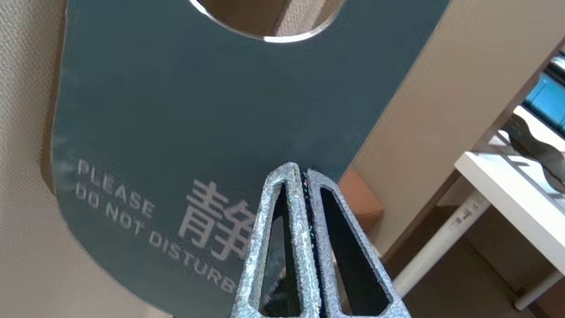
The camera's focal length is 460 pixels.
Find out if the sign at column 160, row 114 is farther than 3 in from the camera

yes

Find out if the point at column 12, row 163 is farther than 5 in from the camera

yes

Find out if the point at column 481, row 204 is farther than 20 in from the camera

yes

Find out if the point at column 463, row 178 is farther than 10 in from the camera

yes

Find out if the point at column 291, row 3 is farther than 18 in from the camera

no

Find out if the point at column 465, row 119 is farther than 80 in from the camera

no

